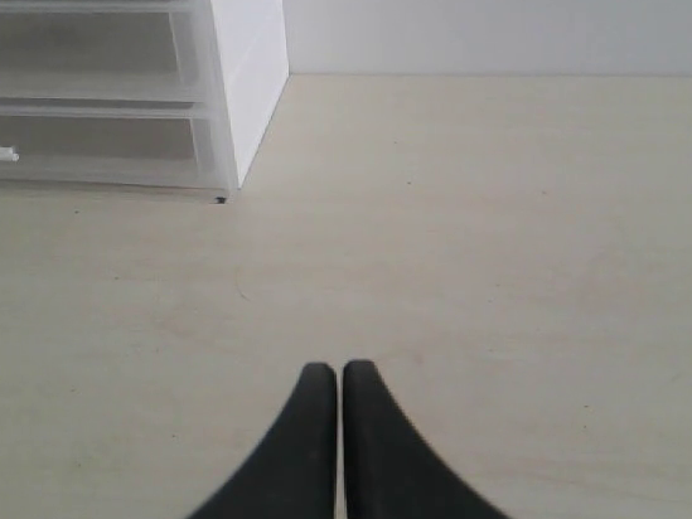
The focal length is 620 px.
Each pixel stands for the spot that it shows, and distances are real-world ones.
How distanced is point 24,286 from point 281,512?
39.8 centimetres

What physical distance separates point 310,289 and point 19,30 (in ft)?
0.90

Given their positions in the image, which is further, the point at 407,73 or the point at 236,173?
the point at 407,73

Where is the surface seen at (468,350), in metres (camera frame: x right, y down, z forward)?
(0.069, 0.052, 0.355)

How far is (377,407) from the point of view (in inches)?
3.81

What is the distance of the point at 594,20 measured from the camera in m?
0.60

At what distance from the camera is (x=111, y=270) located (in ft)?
1.39

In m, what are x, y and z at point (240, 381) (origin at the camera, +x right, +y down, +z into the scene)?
(-0.058, 0.067, 0.344)

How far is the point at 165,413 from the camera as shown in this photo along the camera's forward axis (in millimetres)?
328

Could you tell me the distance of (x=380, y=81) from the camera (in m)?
0.66

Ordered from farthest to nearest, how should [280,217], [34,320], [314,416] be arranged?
[280,217], [34,320], [314,416]

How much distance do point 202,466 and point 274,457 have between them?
0.788 ft

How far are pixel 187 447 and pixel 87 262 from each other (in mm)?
179

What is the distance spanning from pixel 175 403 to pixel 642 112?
49.0cm

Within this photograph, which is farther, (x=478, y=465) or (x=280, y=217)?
(x=280, y=217)

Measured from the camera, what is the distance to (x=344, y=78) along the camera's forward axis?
0.67 metres

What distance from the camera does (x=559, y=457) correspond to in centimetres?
30.1

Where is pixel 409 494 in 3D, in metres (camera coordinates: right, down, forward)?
(0.007, 0.027, 0.074)

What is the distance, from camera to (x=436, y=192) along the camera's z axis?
48.6 centimetres

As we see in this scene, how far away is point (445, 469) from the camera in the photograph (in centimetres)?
8.1

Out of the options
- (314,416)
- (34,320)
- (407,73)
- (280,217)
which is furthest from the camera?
(407,73)

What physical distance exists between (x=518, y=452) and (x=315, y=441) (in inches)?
9.57

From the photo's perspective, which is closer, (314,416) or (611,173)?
(314,416)
